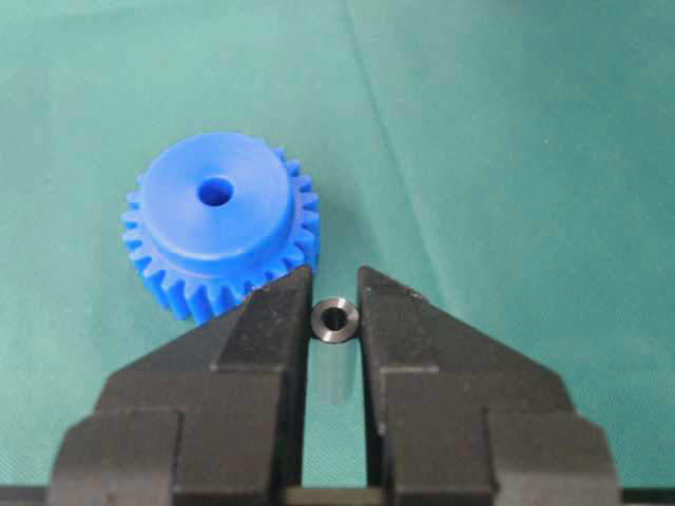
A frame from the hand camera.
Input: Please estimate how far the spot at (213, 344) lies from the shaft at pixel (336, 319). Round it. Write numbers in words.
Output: Five centimetres.
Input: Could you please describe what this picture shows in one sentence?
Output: A blue toothed gear with a hole in its centre lies on a green surface, next to a small pale cylinder standing between two dark gripper fingers.
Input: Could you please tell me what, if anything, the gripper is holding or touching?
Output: The gripper's fingers are closed around a small, pale cylinder with a hole in its top.
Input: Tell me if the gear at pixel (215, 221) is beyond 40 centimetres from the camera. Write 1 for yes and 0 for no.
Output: 0
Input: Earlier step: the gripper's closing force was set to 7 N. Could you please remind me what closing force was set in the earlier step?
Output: The closing force was set to 7 N.
